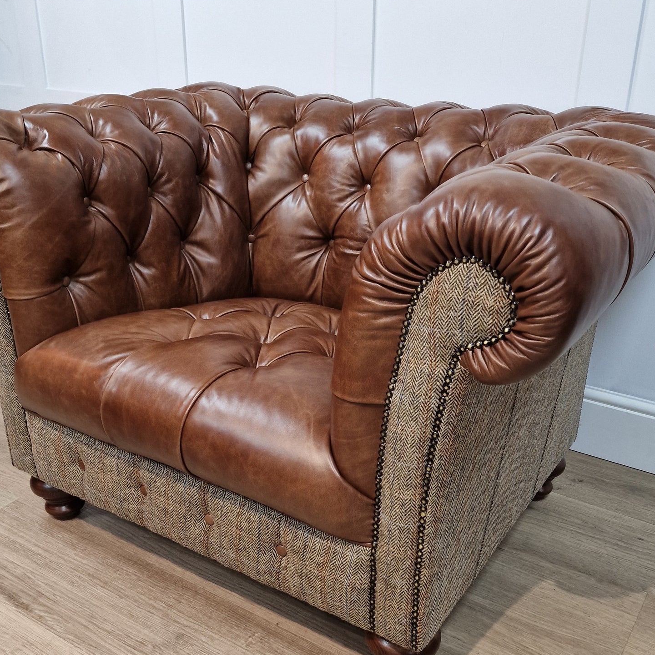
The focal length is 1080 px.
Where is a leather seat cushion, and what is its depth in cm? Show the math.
Pixel: (210, 398)
Opposite edges: (40, 343), (372, 502)
Size in the image = √((372 − 40)² + (502 − 343)²) = 368 px
True size ≈ 55.4 cm
Depth = focal length × true size / size in the image = 1080 × 55.4 / 368 = 162.6 cm
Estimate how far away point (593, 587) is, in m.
1.77
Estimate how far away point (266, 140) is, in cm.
201.7
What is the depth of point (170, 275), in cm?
195.4
